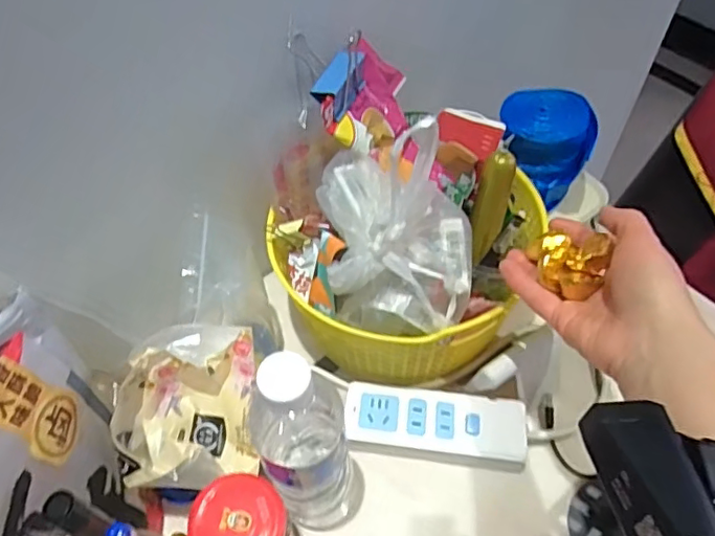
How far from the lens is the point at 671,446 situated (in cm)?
25.5

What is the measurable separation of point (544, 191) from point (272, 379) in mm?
373

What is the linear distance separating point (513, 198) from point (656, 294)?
25.6cm

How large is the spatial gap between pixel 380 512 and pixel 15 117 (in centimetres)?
49.8

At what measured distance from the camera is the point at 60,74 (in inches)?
21.59

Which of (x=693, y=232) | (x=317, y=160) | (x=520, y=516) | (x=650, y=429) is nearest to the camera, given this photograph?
(x=650, y=429)

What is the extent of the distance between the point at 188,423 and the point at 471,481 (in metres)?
0.248

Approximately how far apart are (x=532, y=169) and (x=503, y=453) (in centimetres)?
26.4

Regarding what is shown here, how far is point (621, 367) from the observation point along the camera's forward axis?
0.328m

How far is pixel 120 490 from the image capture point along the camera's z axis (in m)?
0.439

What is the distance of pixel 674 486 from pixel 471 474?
299mm

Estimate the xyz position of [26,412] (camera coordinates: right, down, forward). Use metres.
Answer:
(-0.209, 0.091, 0.356)

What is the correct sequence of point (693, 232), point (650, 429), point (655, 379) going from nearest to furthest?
point (650, 429), point (655, 379), point (693, 232)

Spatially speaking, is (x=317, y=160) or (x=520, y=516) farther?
(x=317, y=160)

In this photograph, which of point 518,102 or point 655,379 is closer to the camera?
point 655,379

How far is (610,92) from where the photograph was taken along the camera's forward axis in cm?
99.4

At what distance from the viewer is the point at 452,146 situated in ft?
1.780

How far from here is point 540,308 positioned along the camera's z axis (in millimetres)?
403

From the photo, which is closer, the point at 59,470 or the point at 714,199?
the point at 59,470

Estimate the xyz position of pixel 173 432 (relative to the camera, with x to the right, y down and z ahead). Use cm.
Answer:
(-14.0, 12.5, 43.6)

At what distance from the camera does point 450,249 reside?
0.462m

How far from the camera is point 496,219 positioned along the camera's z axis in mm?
519

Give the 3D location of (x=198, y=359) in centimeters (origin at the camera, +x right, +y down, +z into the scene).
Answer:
(-11.6, 6.7, 41.9)
